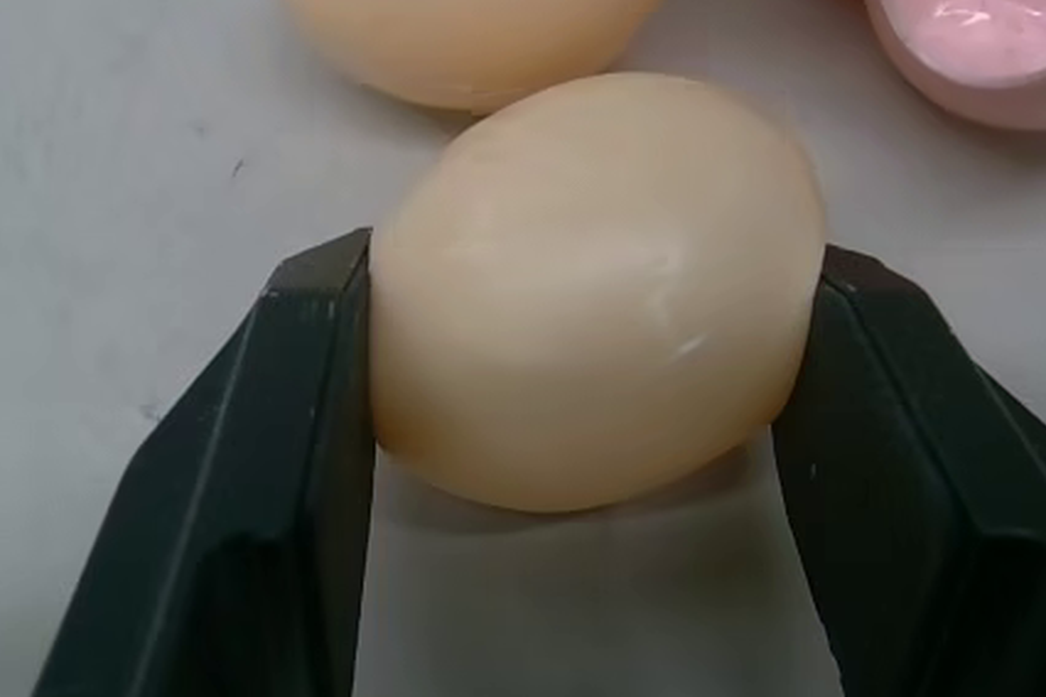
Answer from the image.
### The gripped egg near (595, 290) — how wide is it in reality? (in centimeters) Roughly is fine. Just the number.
4

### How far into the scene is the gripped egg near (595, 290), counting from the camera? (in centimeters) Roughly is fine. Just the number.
8

